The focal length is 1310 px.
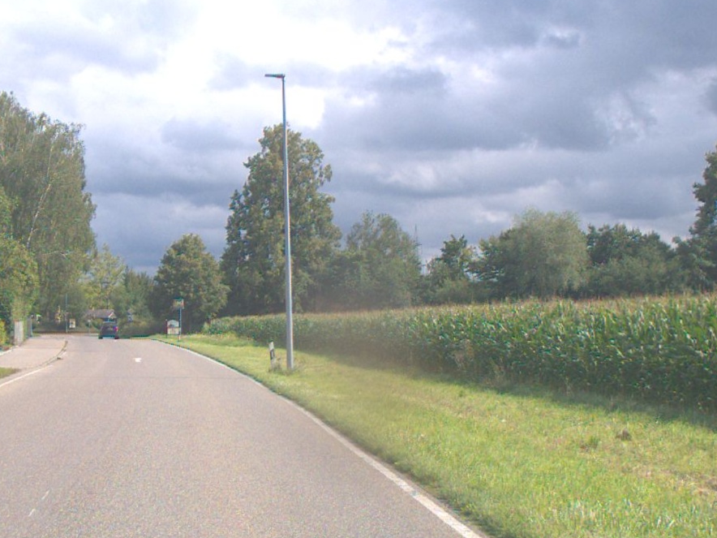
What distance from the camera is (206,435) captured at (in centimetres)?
1721

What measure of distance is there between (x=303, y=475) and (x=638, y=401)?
12128 millimetres

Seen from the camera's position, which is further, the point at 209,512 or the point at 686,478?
the point at 686,478

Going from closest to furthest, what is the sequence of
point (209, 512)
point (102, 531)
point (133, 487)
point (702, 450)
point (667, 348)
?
point (102, 531) → point (209, 512) → point (133, 487) → point (702, 450) → point (667, 348)

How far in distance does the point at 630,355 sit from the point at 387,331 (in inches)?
962

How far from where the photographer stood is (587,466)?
532 inches

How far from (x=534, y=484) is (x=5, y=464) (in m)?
5.79

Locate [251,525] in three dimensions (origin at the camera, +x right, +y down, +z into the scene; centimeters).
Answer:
(-79, 179, 954)

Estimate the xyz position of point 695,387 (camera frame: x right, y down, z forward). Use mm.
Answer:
(5763, 1959, 23290)

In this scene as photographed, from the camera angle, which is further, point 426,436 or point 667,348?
point 667,348

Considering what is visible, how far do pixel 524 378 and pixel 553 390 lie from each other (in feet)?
16.8

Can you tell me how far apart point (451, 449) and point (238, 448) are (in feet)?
8.67

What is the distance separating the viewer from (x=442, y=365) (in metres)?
42.1

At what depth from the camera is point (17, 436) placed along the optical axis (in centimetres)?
1699

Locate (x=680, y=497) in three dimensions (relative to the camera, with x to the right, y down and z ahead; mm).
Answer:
(2637, 1801, 11107)

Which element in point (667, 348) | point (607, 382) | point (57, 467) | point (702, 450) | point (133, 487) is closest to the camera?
point (133, 487)

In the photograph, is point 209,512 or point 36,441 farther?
point 36,441

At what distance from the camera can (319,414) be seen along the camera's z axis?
21631 mm

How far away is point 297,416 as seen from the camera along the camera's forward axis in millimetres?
21003

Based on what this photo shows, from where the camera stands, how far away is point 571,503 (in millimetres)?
10247

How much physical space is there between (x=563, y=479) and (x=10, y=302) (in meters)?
58.3

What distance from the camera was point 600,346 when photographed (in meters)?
28.0

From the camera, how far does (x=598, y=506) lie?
998 cm
